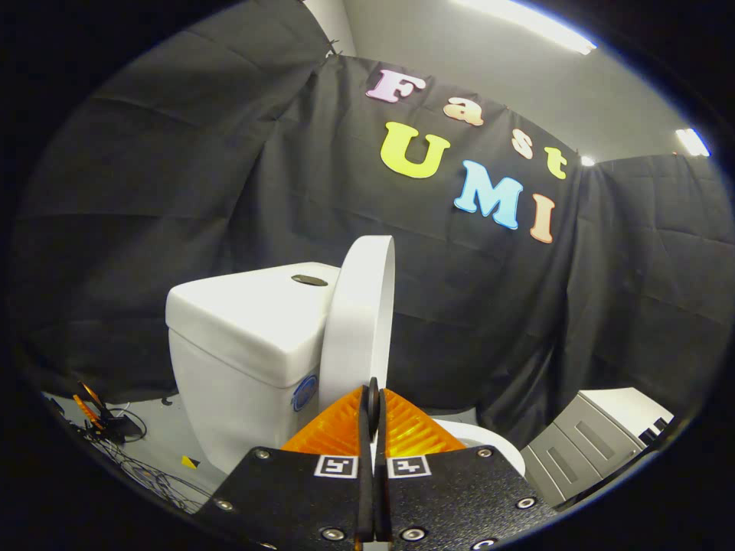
- Please report the distance between the lens and the spot at pixel (485, 272).
[1] 0.285 metres [2] 0.445 metres [3] 0.694 metres [4] 1.083 metres
- 4
- Looking at this photo, what's the depth of the spot at pixel (446, 350)?
[1] 1.076 metres [2] 0.518 metres
- 1
- Tell me the distance between the camera and the spot at pixel (459, 353).
[1] 1.086 metres [2] 2.350 metres
- 1
- Let me know the depth of the spot at pixel (514, 402).
[1] 2.150 metres [2] 1.022 metres
- 2
- For this image, determine the depth of the spot at pixel (471, 140).
[1] 1.111 metres [2] 1.908 metres [3] 3.276 metres [4] 0.647 metres
- 1
- Depth estimate for the spot at pixel (515, 220), please.
[1] 0.517 metres [2] 0.240 metres [3] 0.111 metres [4] 1.113 metres
- 4
- Distance of the spot at pixel (488, 377) from the lens?
[1] 1.129 metres [2] 0.521 metres
- 1
